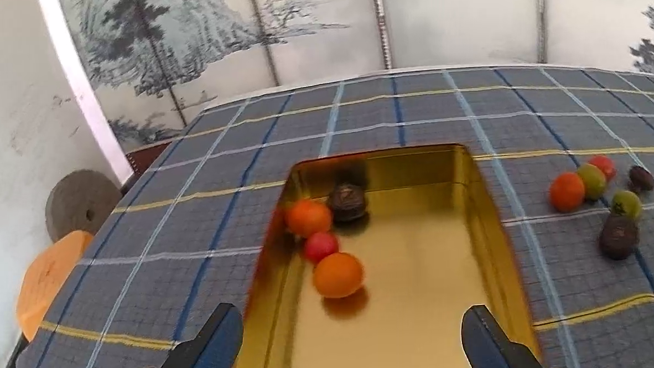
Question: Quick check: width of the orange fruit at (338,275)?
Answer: 3.9 centimetres.

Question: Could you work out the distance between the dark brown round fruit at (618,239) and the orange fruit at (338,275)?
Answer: 23.5 centimetres.

